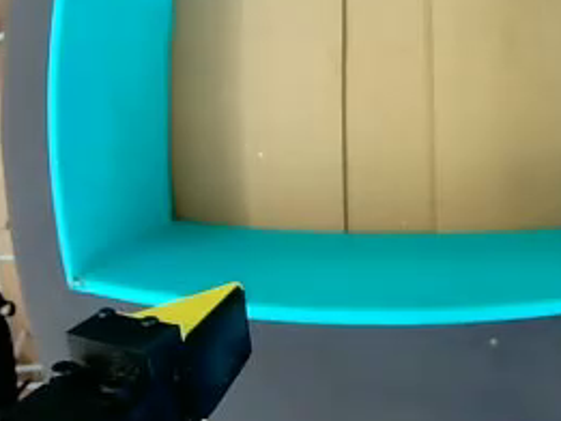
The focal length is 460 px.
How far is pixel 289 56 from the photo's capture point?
328 mm

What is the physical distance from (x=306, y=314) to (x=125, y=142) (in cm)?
18.0

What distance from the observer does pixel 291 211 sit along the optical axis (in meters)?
0.349

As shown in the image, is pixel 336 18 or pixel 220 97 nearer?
pixel 336 18

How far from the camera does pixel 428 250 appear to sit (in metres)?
0.285

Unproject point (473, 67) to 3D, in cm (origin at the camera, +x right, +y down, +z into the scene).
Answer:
(13.7, -10.2, 29.2)

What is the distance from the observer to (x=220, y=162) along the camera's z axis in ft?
1.177

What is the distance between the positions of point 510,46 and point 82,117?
0.298 metres

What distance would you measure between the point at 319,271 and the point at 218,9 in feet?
0.712

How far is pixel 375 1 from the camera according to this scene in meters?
0.302

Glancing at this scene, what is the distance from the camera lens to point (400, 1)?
29.6 centimetres

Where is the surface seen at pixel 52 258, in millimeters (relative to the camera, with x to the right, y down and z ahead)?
(-246, 61, 442)

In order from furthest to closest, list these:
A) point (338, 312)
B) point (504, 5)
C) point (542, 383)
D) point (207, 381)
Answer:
point (542, 383)
point (504, 5)
point (338, 312)
point (207, 381)

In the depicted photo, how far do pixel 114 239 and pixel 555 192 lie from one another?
31.7 cm

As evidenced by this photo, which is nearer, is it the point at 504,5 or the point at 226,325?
the point at 226,325

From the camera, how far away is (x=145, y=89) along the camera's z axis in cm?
32.9

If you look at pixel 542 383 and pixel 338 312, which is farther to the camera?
pixel 542 383

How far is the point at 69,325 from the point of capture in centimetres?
45.6

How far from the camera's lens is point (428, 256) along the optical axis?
275mm

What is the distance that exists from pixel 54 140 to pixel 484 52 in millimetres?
294

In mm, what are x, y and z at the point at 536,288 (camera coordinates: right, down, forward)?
(125, 45, 203)

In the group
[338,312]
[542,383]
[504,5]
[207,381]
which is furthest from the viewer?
[542,383]

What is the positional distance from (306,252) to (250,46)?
16.0cm
